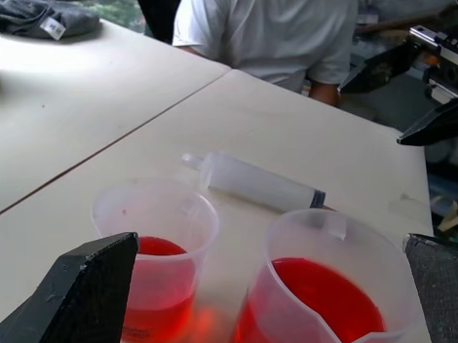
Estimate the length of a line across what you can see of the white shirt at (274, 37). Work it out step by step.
True size ≈ 48.1 cm
Opposite edges: (173, 37), (351, 37)
Size in pixels = 351 - 173 = 178 px
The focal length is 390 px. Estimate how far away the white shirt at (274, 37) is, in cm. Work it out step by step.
Distance = focal length * true size / size in pixels = 390 * 48.1 / 178 = 105.4 cm
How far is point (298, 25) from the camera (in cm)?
97.9
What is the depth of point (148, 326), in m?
0.244
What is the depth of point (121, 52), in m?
0.670
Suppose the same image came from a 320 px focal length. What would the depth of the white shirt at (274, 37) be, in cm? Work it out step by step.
Distance = focal length * true size / size in pixels = 320 * 48.1 / 178 = 86.5 cm
